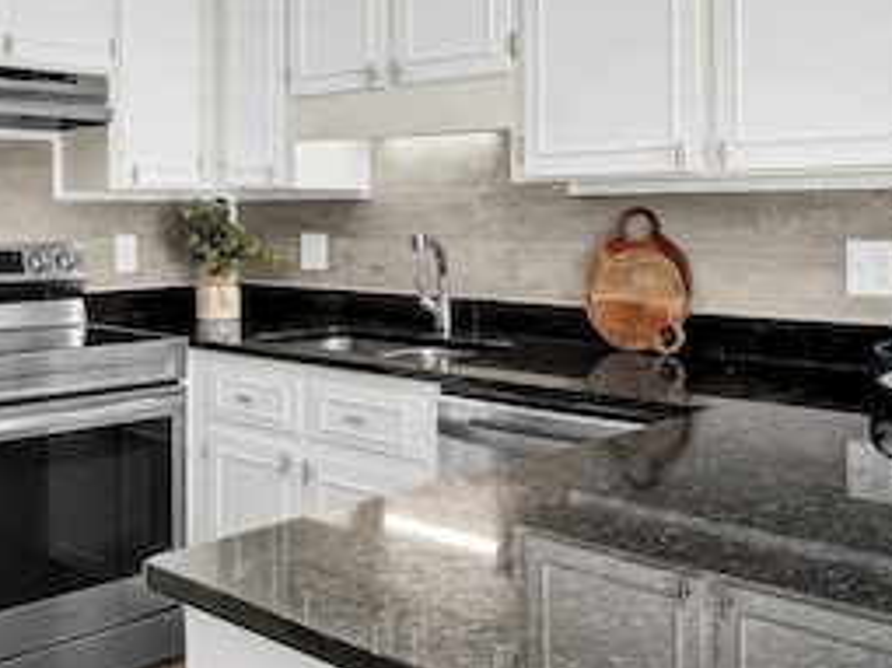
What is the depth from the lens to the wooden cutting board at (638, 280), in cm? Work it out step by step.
Edges: (636, 205), (636, 352)
Actual span parallel to the image plane ≈ 37.6 cm
Span in the image = 352 - 205 = 147 px
Focal length ≈ 1190 px
Distance = focal length · actual span / span in the image = 1190 · 37.6 / 147 = 304.4 cm
